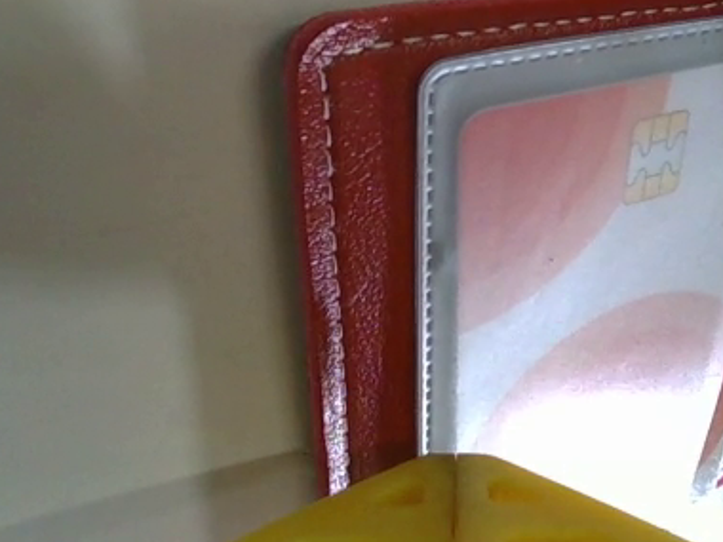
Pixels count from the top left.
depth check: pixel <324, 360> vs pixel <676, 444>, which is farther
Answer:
Pixel <676, 444>.
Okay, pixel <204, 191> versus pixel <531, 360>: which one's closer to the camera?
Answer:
Pixel <204, 191>.
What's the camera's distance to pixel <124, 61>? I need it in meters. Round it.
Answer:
About 0.07 meters.
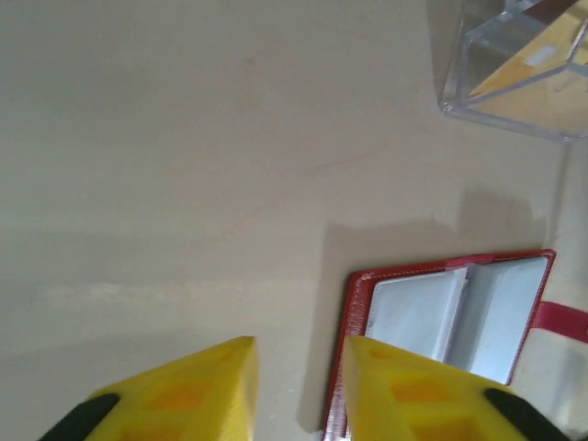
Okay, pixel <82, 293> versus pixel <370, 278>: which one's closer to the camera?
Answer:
Pixel <82, 293>.
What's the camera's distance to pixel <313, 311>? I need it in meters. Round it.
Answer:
About 0.16 meters.
